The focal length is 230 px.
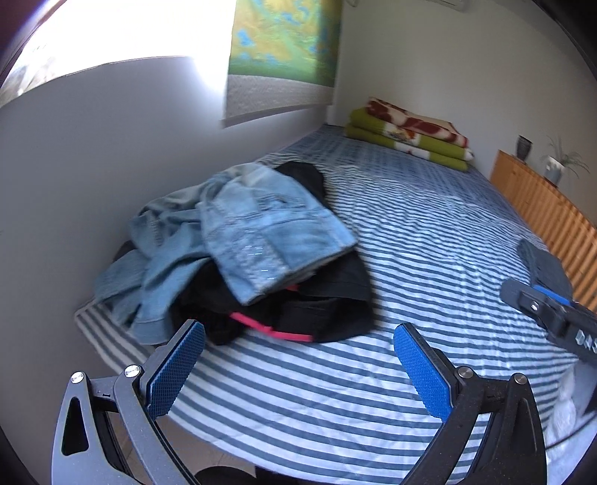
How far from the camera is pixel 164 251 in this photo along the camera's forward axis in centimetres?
30.3

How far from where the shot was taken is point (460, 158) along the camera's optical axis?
3.885 feet

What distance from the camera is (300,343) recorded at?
1.076 ft

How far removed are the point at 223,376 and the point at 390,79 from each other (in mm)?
2057

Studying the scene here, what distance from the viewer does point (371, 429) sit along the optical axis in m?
0.228

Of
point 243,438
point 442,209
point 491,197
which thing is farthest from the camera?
point 491,197

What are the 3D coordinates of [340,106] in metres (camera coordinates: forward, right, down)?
(1.624, 0.358, -1.223)

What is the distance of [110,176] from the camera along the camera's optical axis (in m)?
0.318

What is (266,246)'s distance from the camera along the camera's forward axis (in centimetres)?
34.6

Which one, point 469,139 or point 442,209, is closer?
point 442,209

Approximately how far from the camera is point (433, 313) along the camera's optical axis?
36.9 cm

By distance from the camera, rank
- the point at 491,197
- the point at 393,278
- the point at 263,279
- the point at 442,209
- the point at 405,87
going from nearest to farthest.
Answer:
1. the point at 263,279
2. the point at 393,278
3. the point at 442,209
4. the point at 491,197
5. the point at 405,87

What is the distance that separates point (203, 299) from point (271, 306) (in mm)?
101

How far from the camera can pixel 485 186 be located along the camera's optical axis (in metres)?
1.101

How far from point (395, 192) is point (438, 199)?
0.634ft

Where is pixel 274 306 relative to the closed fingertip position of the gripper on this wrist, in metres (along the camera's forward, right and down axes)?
(0.207, -0.034, 0.045)

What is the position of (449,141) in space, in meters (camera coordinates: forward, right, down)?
(1.165, 1.022, -0.751)

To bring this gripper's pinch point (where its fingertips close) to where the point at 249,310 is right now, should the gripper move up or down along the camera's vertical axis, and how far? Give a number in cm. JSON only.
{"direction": "down", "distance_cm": 4.6}

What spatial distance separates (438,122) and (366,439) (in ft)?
6.388

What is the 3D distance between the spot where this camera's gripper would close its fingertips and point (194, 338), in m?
0.060

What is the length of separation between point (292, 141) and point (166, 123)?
0.904 metres

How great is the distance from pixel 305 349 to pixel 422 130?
1529 mm

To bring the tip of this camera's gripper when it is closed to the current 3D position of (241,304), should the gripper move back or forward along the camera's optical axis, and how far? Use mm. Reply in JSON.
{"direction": "forward", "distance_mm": 180}

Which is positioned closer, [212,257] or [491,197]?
[212,257]

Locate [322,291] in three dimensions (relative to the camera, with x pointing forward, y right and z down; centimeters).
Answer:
(36.1, 3.9, 6.1)

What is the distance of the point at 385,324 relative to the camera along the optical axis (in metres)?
0.358

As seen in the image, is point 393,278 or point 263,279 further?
point 393,278
